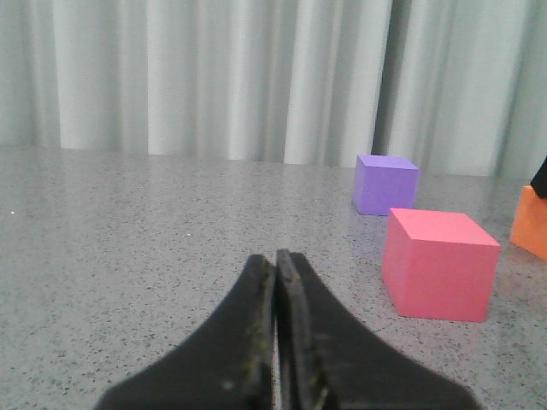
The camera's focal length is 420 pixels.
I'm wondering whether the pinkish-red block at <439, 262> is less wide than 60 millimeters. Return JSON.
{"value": false}
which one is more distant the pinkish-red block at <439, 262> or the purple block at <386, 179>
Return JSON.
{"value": "purple block"}
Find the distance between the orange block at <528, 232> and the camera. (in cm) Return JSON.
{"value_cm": 42.1}
